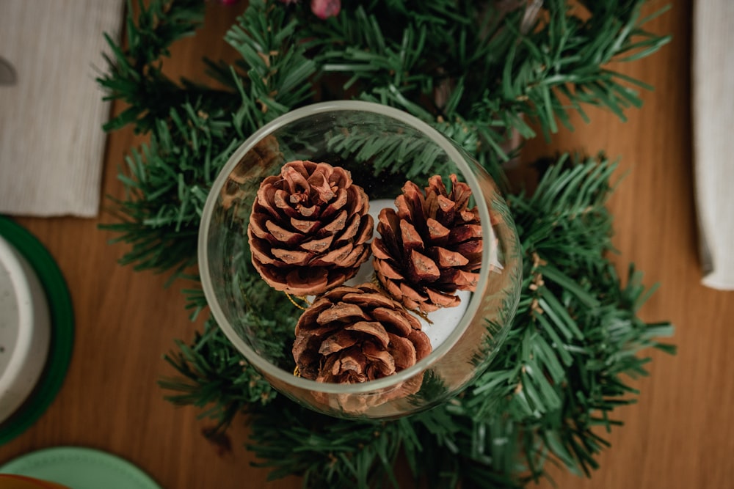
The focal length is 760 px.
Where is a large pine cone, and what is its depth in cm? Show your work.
Position in the image: (429, 245)
Opposite edges: (415, 309), (451, 175)
Apparent size = √((451 - 415)² + (309 - 175)²) = 139 px
Physical size ≈ 6.0 cm
Distance = focal length × physical size / apparent size = 760 × 6.0 / 139 = 32.8 cm
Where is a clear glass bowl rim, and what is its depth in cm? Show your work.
Position in the image: (213, 204)
Opposite edges: (296, 386), (387, 107)
Apparent size = √((387 - 296)² + (386 - 107)²) = 293 px
Physical size ≈ 12.1 cm
Distance = focal length × physical size / apparent size = 760 × 12.1 / 293 = 31.4 cm
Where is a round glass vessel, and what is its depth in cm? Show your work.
Position in the image: (381, 180)
Opposite edges: (242, 145), (478, 374)
Apparent size = √((478 - 242)² + (374 - 145)²) = 329 px
Physical size ≈ 14.7 cm
Distance = focal length × physical size / apparent size = 760 × 14.7 / 329 = 34.0 cm
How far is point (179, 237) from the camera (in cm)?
43.2
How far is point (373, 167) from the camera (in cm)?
34.9
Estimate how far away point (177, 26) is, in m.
0.427
